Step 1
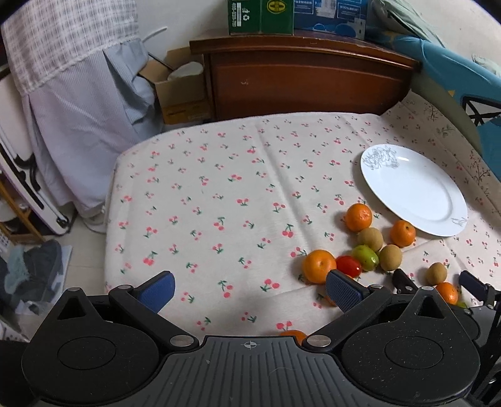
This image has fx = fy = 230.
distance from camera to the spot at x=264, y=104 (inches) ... 17.2
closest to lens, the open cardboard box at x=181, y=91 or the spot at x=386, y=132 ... spot at x=386, y=132
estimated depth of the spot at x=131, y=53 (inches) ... 16.5
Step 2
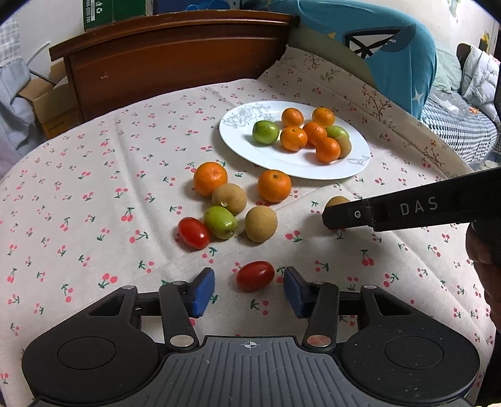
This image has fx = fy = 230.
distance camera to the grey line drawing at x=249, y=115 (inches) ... 12.5
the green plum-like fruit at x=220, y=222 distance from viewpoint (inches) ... 7.0
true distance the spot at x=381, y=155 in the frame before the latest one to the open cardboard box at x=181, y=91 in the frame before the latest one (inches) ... 18.5
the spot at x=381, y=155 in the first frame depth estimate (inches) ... 13.3
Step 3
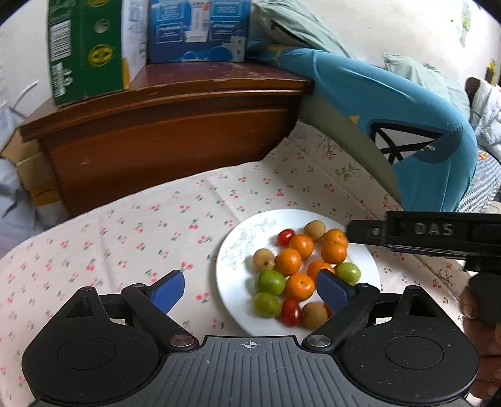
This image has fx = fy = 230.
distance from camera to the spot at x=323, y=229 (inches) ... 11.7
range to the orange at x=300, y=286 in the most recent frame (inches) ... 9.1
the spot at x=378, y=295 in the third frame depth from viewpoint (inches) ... 3.3
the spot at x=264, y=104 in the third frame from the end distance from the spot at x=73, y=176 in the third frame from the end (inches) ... 19.5
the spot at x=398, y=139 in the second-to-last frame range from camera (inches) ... 11.7
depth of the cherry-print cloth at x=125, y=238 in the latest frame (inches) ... 10.9
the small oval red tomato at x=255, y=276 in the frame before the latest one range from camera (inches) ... 6.1
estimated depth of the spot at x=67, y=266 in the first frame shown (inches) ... 22.3
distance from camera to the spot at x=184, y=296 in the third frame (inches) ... 9.3
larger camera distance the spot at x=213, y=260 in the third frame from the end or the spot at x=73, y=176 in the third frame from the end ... spot at x=73, y=176 in the third frame from the end
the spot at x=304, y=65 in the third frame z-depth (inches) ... 14.0
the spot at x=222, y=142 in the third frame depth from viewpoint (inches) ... 15.2
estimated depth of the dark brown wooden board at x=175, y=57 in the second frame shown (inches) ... 13.6
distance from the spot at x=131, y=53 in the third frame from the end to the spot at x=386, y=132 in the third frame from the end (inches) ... 24.6
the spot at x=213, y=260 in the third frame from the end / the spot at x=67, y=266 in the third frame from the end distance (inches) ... 25.8
